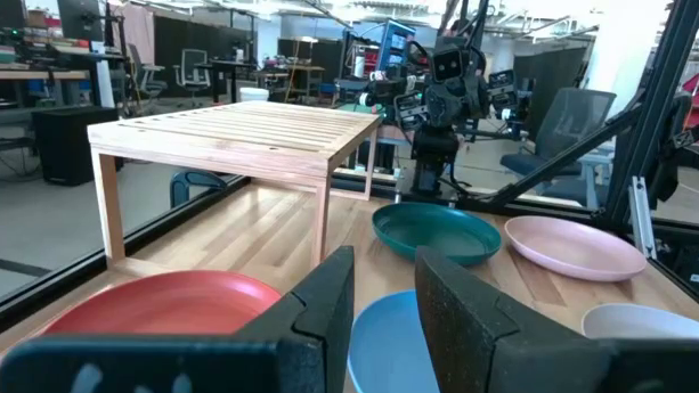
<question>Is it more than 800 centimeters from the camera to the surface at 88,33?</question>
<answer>No</answer>
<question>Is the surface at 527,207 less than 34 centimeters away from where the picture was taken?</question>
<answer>No</answer>
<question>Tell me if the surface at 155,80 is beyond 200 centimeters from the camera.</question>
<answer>Yes</answer>
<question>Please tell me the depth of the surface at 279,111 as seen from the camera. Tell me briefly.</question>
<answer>The depth is 61.8 centimeters.</answer>
